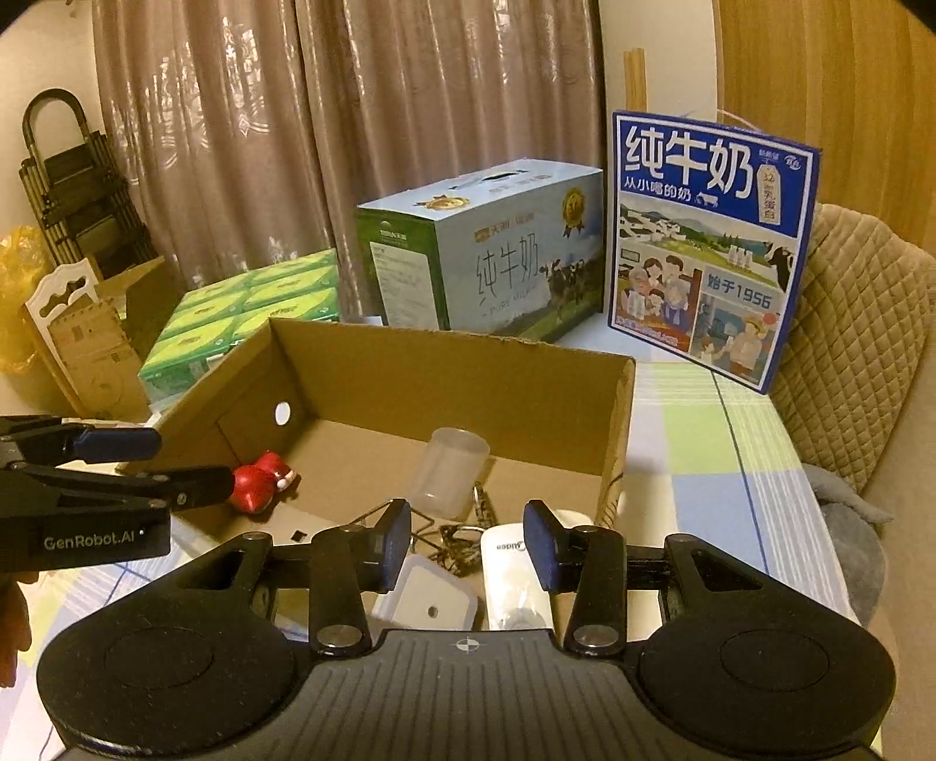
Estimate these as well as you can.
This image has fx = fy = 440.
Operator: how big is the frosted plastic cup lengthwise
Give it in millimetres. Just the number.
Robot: 79
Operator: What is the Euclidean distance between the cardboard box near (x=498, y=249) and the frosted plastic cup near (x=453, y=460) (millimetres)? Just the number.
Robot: 200
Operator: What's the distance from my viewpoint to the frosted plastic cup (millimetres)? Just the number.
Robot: 372
